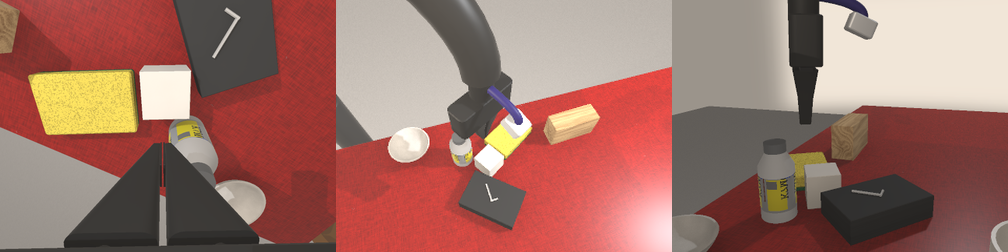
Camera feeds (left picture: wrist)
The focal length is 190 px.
[request] how about the bottle seen at (195, 146), is it farther than 30cm from the camera
(Y/N)
[reply] N
[request] Is it the case that the surface at (76, 64) lies farther from the camera than the hex key seen at (229, 31)? (Y/N)
[reply] Y
[request] Compare the bowl seen at (243, 198) with the box seen at (238, 50): which one is closer to the camera?
[reply] Of the bowl seen at (243, 198) and the box seen at (238, 50), the shallower in depth is the box.
[request] Is the cube seen at (165, 92) farther from the camera than the surface at (37, 226)? (Y/N)
[reply] N
